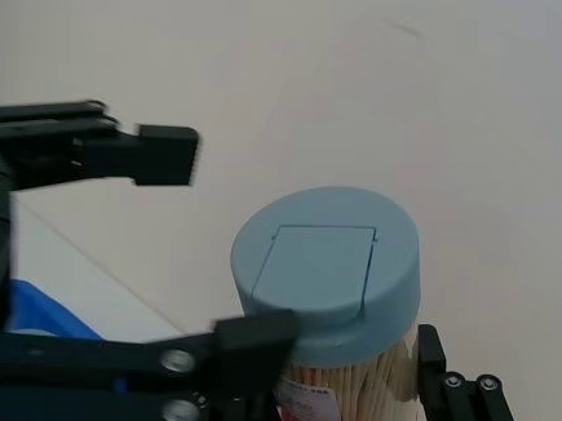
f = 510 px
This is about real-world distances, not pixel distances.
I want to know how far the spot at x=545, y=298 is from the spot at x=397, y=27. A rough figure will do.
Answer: 8 inches
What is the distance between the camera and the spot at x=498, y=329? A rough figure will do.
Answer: 13 inches
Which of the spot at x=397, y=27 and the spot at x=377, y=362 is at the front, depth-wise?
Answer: The spot at x=377, y=362
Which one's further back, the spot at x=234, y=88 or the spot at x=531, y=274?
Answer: The spot at x=234, y=88
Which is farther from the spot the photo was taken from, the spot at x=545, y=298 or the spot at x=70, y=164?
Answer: The spot at x=545, y=298
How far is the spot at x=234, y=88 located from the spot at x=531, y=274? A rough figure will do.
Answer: 11 inches
